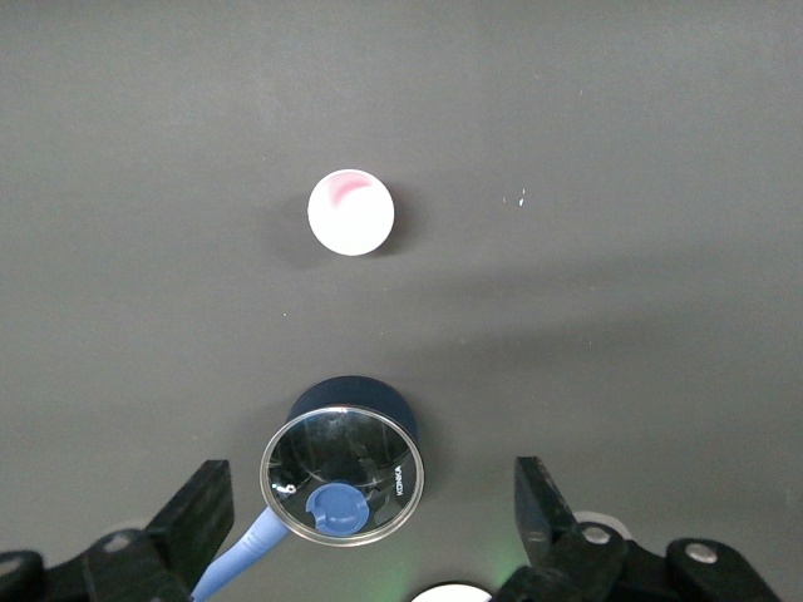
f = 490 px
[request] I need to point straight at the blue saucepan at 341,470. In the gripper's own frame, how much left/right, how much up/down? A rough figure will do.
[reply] The gripper should go 6 cm to the left and 14 cm down.
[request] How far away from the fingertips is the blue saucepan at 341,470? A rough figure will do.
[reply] It's 36 cm.
